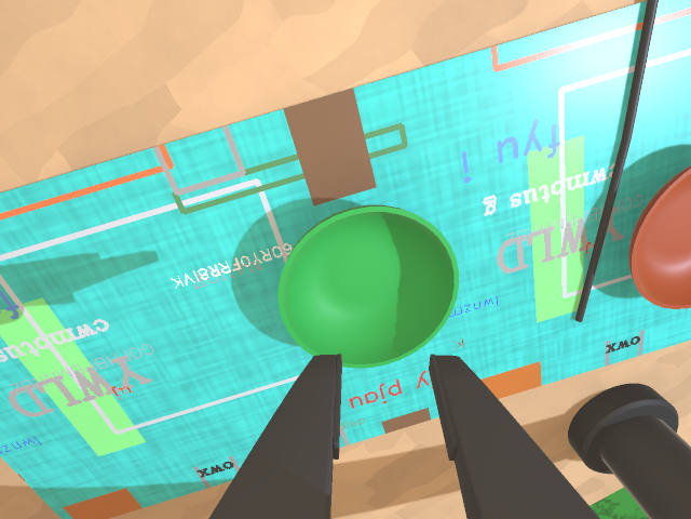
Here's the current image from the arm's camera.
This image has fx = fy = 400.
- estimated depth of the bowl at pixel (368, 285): 26.5cm.
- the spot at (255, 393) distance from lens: 29.5cm.
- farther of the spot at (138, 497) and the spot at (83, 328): The spot at (138, 497).
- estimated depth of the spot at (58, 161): 21.4cm.
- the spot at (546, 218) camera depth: 26.7cm.
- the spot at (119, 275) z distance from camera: 24.3cm.
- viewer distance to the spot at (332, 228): 23.7cm.
